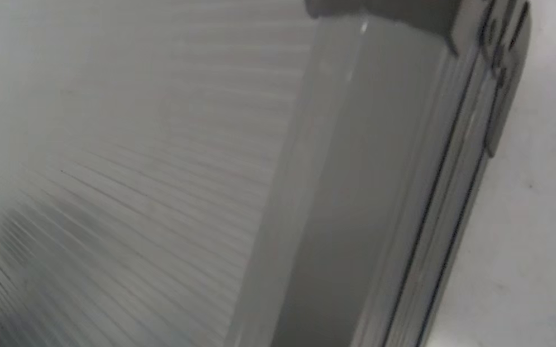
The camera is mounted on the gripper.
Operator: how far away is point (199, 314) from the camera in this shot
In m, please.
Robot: I'd estimate 0.081 m.
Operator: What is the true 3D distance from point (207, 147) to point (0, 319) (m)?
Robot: 0.121 m
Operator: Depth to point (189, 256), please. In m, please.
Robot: Estimated at 0.086 m.
